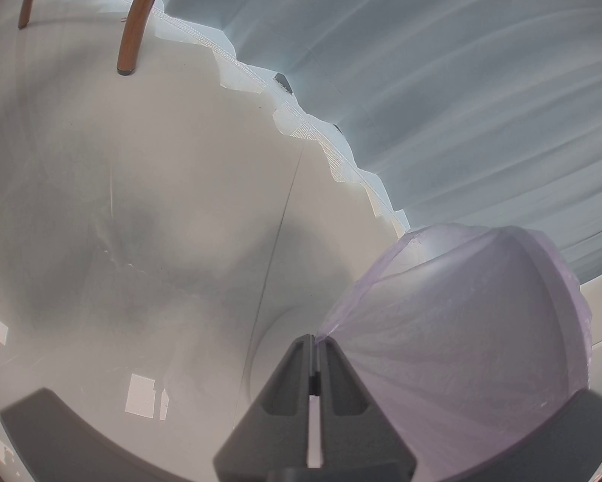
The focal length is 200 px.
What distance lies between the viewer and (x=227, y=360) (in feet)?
0.565

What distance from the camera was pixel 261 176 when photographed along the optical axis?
0.282 meters

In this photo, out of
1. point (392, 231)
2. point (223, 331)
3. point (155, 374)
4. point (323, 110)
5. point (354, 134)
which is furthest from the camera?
point (392, 231)

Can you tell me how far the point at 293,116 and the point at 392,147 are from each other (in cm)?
24.8

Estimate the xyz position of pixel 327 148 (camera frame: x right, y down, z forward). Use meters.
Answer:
(0.067, -0.238, 0.472)

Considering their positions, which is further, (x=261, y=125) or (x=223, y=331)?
(x=261, y=125)

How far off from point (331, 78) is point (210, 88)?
22.9 cm

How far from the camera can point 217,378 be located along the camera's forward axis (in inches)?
6.25

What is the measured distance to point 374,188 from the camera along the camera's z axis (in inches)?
23.52

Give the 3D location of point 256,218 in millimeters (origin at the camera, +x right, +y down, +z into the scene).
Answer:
(-58, -29, 254)

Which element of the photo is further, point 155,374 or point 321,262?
point 321,262

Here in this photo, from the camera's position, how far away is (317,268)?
0.999ft

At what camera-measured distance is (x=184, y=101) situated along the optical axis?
0.730 ft

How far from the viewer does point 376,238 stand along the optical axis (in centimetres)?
49.4

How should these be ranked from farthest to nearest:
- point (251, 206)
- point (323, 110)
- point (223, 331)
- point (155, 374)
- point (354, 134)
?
point (354, 134) → point (323, 110) → point (251, 206) → point (223, 331) → point (155, 374)

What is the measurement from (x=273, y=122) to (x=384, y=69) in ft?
0.838

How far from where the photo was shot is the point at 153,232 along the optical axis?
0.162m

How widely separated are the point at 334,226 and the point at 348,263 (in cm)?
7.7

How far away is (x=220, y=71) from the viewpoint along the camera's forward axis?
0.961 ft

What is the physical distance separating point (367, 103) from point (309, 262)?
40.0cm

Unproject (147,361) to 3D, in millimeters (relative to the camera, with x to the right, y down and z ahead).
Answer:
(-128, 99, 123)

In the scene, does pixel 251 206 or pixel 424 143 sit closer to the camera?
pixel 251 206

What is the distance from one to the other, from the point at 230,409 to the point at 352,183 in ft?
1.683
